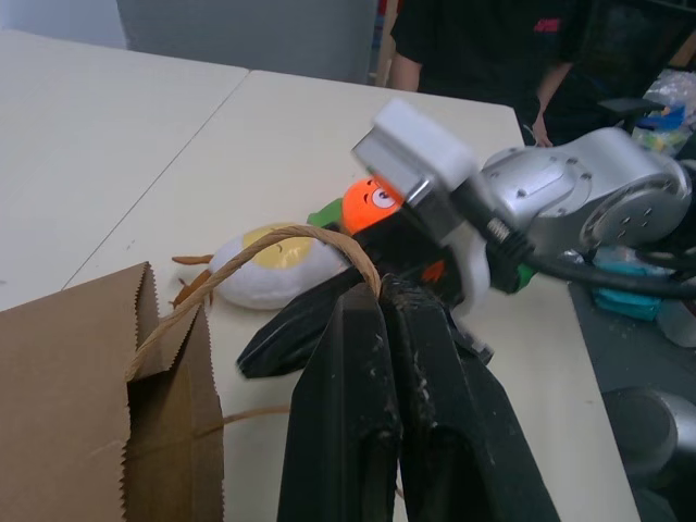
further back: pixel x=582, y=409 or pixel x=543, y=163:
pixel x=582, y=409
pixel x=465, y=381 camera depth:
0.062m
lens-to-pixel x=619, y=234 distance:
0.227m
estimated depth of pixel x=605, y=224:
0.219m
